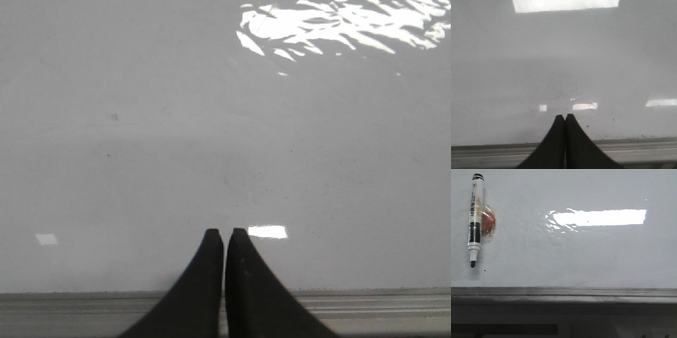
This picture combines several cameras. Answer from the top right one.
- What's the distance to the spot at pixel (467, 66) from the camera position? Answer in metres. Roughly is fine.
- About 0.16 metres
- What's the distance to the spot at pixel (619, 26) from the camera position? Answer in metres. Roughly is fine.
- About 0.16 metres
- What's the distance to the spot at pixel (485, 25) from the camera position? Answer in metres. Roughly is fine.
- About 0.16 metres
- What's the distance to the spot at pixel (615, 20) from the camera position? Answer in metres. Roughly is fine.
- About 0.16 metres
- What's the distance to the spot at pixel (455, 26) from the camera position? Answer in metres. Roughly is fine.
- About 0.16 metres
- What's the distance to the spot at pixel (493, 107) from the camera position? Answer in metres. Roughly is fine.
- About 0.15 metres
